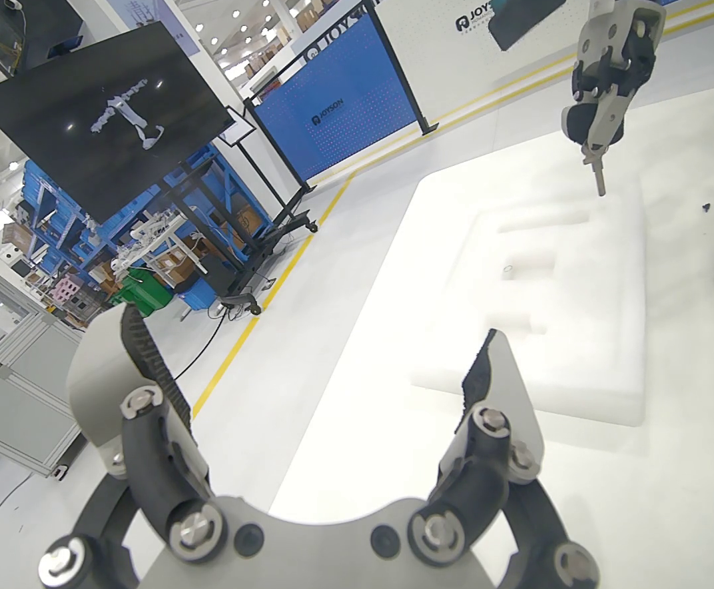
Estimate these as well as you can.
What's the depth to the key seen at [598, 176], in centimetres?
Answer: roughly 36.7 cm
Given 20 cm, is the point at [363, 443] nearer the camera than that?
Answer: nope
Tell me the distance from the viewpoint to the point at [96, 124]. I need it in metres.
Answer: roughly 1.702 m
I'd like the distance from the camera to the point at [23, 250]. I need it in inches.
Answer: roughly 139.7 in
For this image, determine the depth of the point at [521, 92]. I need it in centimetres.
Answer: roughly 255.5 cm
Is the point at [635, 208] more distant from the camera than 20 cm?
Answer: yep
